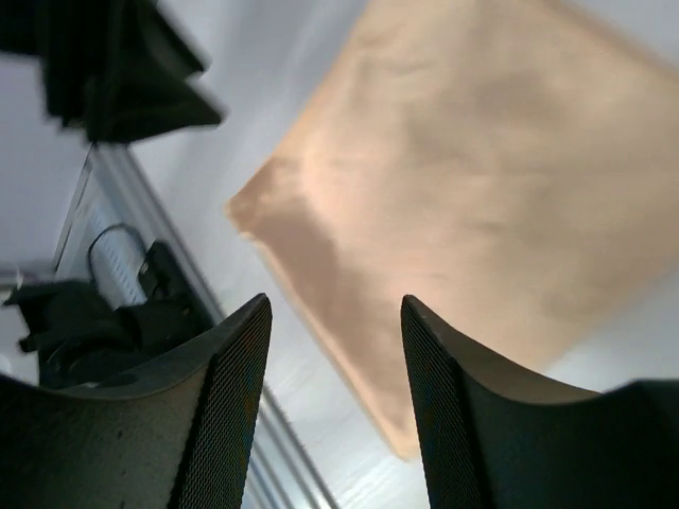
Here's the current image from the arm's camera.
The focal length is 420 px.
approach-axis distance from the gripper tips to the cloth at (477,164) ... 11.4cm
required lateral move for the cloth ... right
